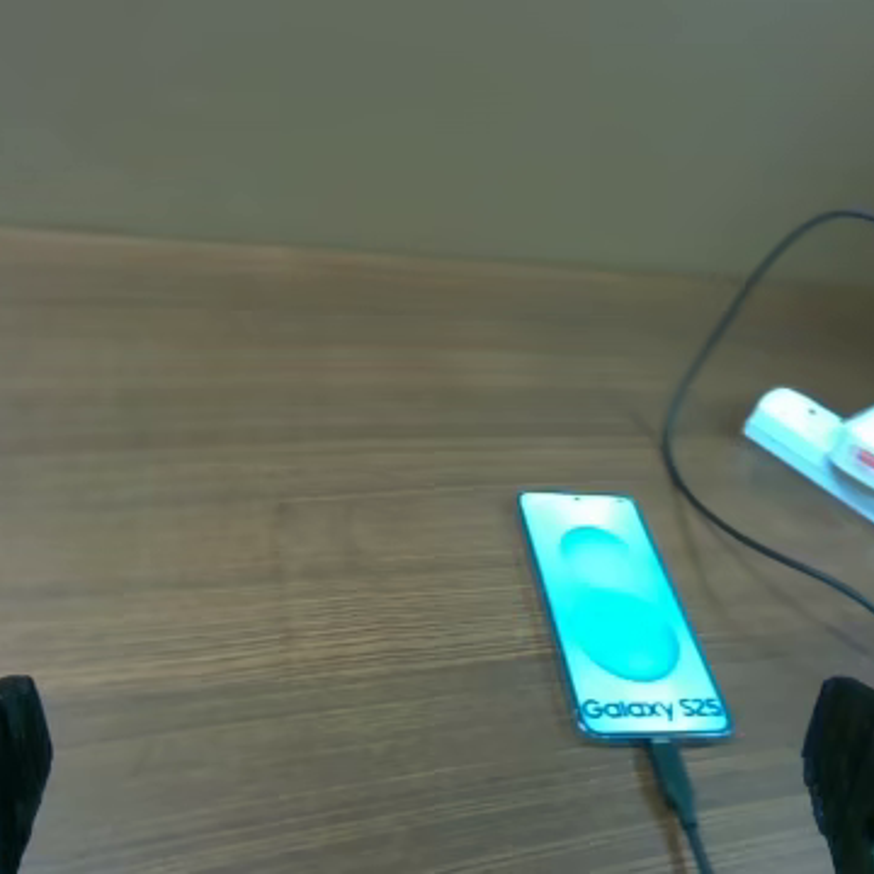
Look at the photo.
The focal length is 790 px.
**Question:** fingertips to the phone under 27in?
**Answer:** yes

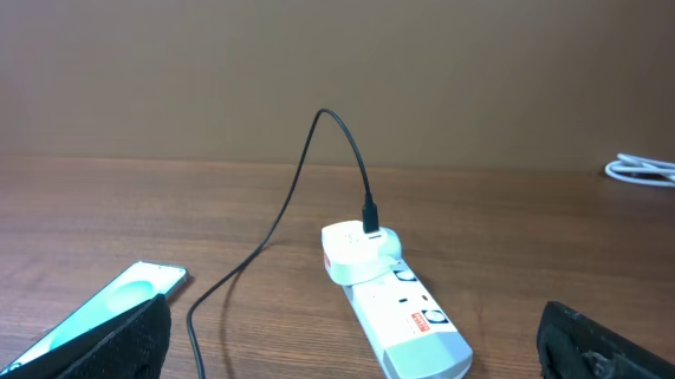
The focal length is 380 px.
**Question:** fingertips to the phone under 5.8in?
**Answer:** no

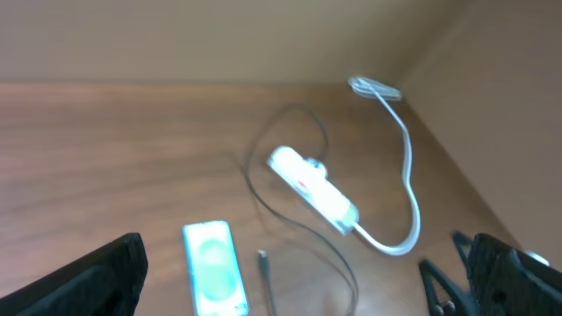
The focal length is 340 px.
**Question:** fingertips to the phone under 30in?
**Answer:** yes

